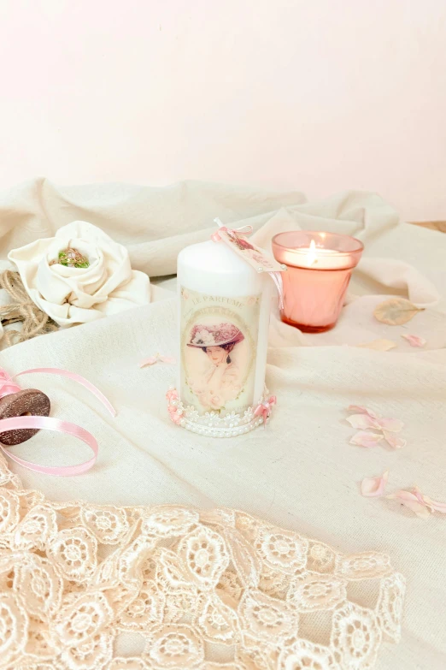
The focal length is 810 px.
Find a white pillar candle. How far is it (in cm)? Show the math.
Location: (221, 329)
Opposite edges: (218, 242), (240, 430)
Span in pixels = sqrt((240 - 218)**2 + (430 - 242)**2) = 189 px
Physical span ~ 12.7 cm
Distance from the camera = focal length * physical span / span in pixels = 810 * 12.7 / 189 = 54.4 cm
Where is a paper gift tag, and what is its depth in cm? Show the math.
Location: (249, 251)
Opposite edges: (218, 230), (283, 271)
Span in pixels = sqrt((283 - 218)**2 + (271 - 230)**2) = 77 px
Physical span ~ 5.0 cm
Distance from the camera = focal length * physical span / span in pixels = 810 * 5.0 / 77 = 52.6 cm
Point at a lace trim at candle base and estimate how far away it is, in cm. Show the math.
Location: (215, 419)
Opposite edges: (169, 415), (268, 420)
Span in pixels = sqrt((268 - 169)**2 + (420 - 415)**2) = 99 px
Physical span ~ 7.0 cm
Distance from the camera = focal length * physical span / span in pixels = 810 * 7.0 / 99 = 57.3 cm
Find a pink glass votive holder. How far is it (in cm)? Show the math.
Location: (315, 276)
Opposite edges: (308, 332), (320, 233)
Span in pixels = sqrt((320 - 308)**2 + (332 - 233)**2) = 100 px
Physical span ~ 9.1 cm
Distance from the camera = focal length * physical span / span in pixels = 810 * 9.1 / 100 = 73.7 cm
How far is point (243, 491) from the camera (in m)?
0.522
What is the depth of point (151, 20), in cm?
82.0
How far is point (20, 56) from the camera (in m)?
0.785
